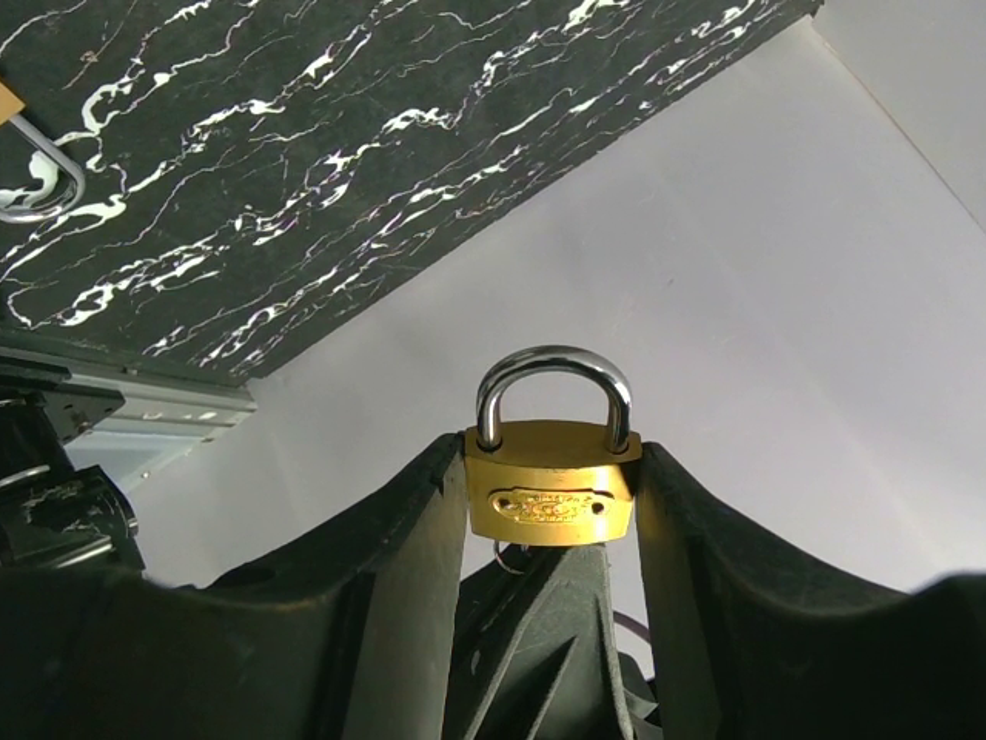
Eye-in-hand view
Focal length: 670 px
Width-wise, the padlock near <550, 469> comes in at 3.9 cm.
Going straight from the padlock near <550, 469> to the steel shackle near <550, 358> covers 2.3 cm.
